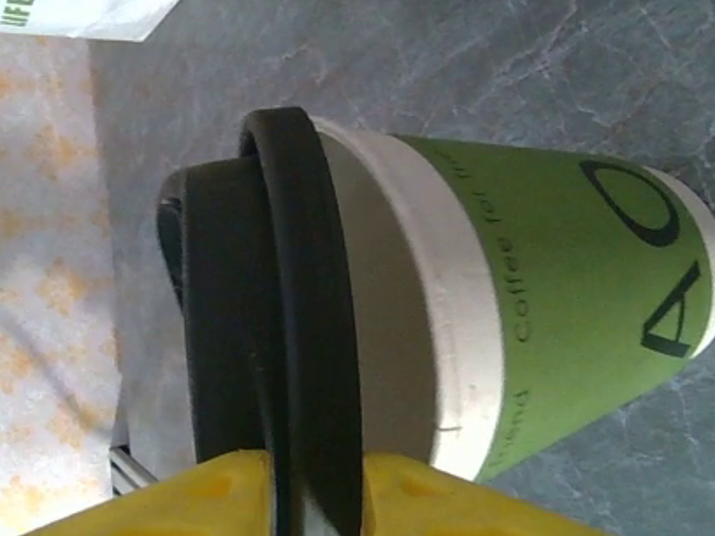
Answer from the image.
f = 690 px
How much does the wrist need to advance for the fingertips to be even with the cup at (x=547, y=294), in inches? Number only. 1.5
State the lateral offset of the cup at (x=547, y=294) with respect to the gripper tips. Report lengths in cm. right by 4.1
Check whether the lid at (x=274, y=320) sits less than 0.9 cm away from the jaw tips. no
